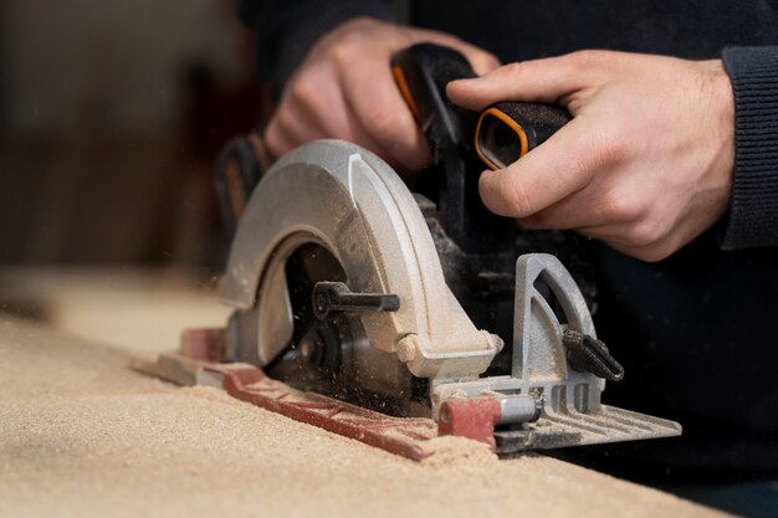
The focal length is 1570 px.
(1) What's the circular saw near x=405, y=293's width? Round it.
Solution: Around 8 inches.
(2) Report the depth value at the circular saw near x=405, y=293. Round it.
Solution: Around 32 inches.
